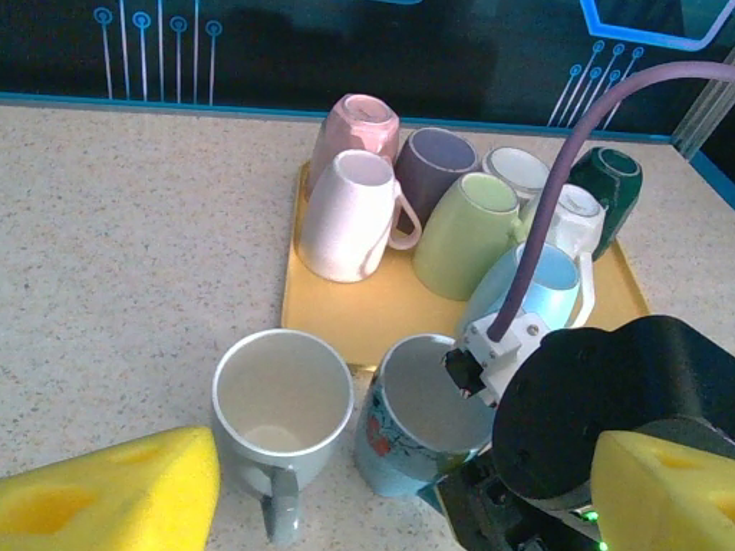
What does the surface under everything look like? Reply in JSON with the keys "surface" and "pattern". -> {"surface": "light countertop", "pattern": "speckled"}
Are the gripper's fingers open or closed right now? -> The gripper is open, with its two fingers spread wide apart.
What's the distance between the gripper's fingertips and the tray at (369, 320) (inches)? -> 15.9
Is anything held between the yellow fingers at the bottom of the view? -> No, nothing is held between the yellow fingers.
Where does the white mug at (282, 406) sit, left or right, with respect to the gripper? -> left
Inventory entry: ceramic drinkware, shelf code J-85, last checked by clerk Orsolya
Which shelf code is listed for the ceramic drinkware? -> The listed shelf code is J-85.
